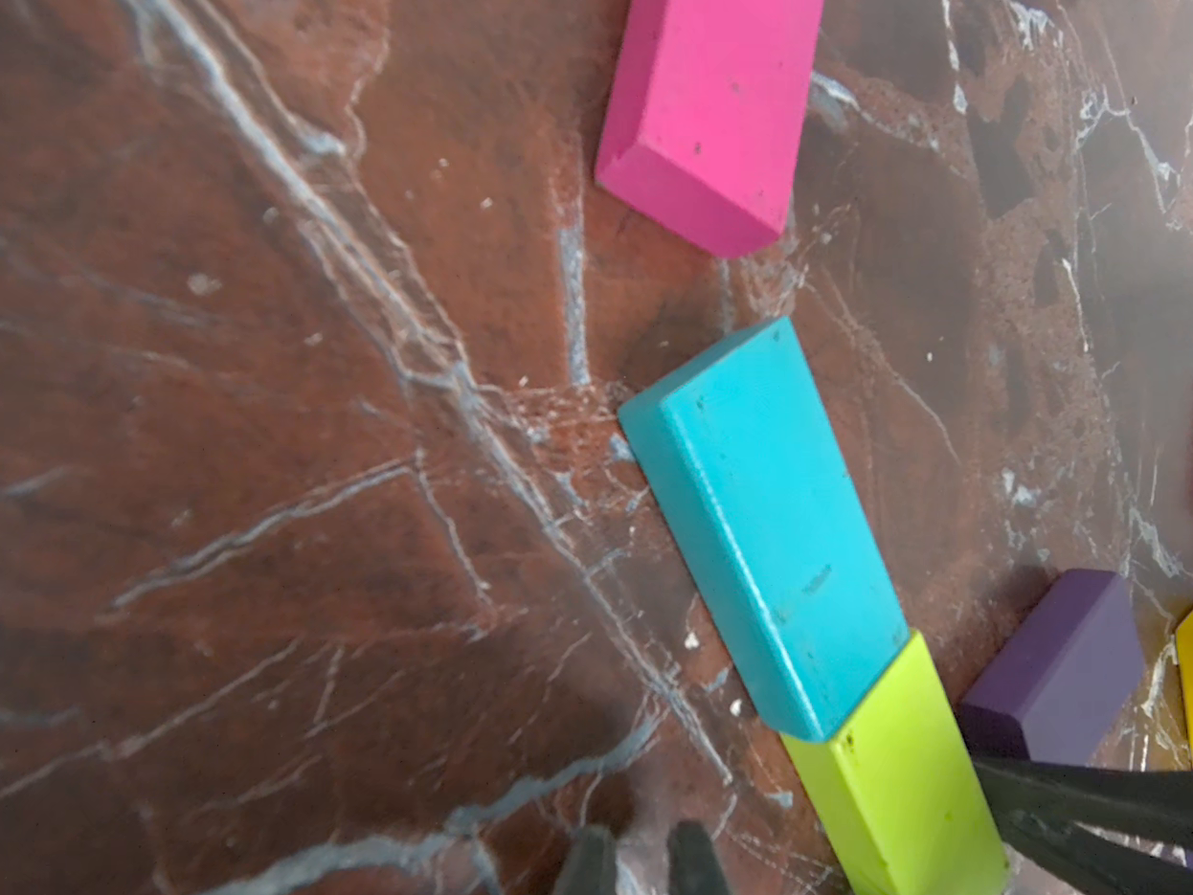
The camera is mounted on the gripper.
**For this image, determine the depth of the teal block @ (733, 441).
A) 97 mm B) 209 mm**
A)

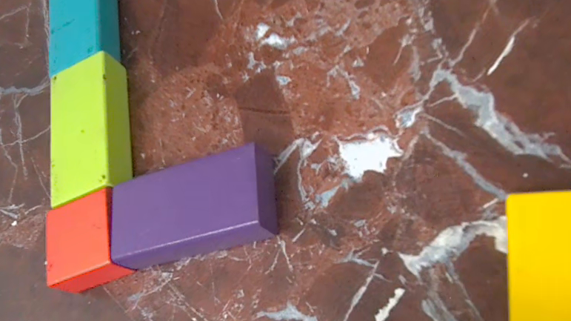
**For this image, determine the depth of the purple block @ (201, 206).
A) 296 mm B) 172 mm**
B)

